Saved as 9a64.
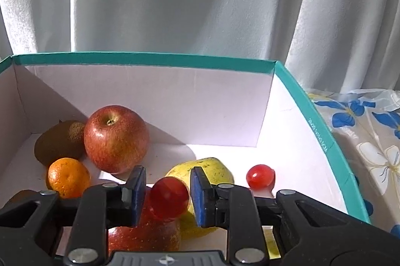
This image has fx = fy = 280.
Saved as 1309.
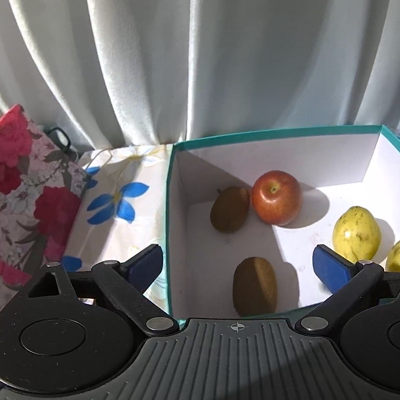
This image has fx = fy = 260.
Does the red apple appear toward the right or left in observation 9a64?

left

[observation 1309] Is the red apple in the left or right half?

right

